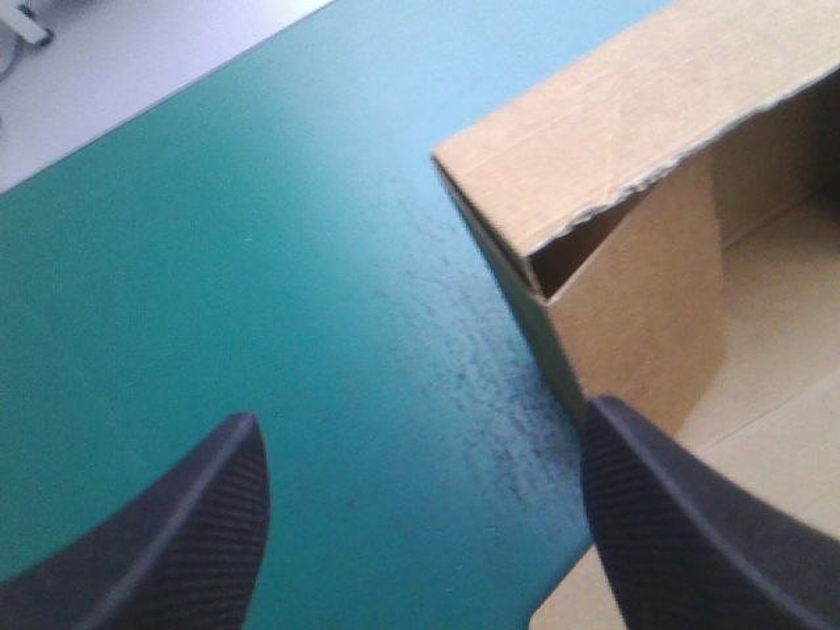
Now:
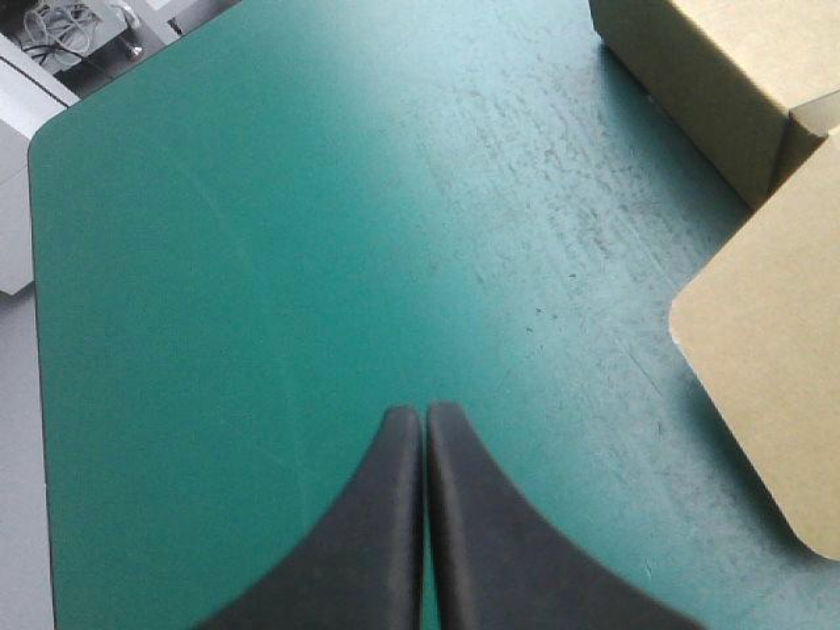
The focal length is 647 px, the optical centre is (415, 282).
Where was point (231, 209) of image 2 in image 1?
[124, 411]
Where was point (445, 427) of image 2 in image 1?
on the gripper
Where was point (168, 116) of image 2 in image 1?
[43, 281]
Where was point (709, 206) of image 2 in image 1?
hidden
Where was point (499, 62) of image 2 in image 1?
[408, 260]
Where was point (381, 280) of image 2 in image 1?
[294, 516]
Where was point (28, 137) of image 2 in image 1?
out of view
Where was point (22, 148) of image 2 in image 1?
out of view
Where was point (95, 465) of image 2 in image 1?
out of view
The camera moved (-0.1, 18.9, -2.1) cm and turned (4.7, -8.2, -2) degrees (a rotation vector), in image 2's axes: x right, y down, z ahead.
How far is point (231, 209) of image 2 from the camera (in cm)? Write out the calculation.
Same point in image 1: (124, 411)
Lens distortion: small
With the camera's turn undone = (124, 411) rotated by (-4.7, 8.2, 2) degrees = (220, 451)
Shift in y = 451 - 209 = 242 px
Pixels from centre = 451 - 282 = 169 px
Depth = (focal length * move down - pixels from centre * move ahead) / shift = (647 * 18.9 - 169 * (-2.1)) / 242 = (12228.3 - (-354.9)) / 242 = 12583.2 / 242 = 52.0 cm
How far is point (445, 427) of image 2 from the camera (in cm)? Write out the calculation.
Same point in image 1: it moves with the camera, so can't triangulate
Estimated depth ≈ 10.6 cm
